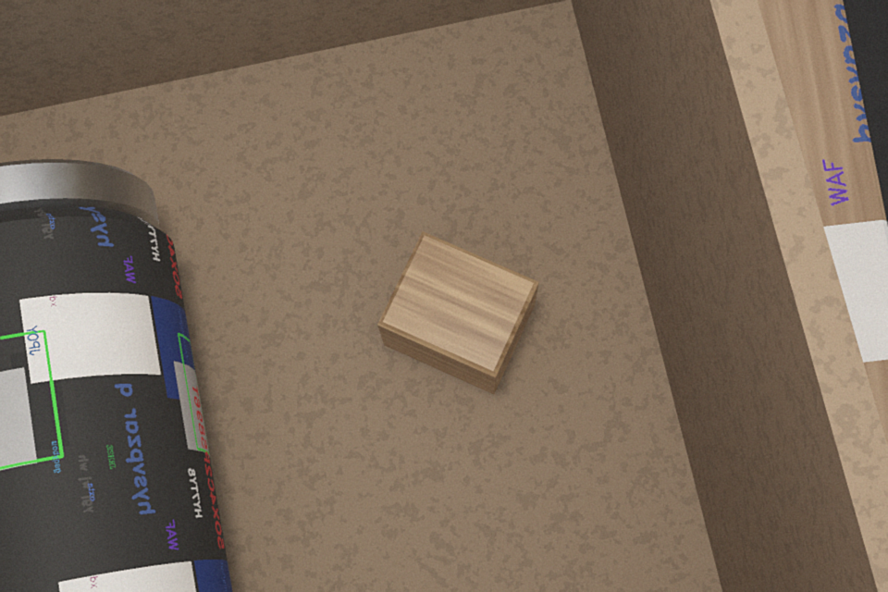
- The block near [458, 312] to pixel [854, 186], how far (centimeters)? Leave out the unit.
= 15.2
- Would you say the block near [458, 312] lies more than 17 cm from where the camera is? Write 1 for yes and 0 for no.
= 1
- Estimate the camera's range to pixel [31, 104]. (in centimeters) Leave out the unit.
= 47.1
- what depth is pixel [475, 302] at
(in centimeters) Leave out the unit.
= 41.9
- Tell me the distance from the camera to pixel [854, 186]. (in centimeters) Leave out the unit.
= 46.5
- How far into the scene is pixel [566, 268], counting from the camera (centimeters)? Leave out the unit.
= 45.7
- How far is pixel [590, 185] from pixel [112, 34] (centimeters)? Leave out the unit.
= 16.8
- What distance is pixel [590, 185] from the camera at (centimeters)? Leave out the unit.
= 46.4
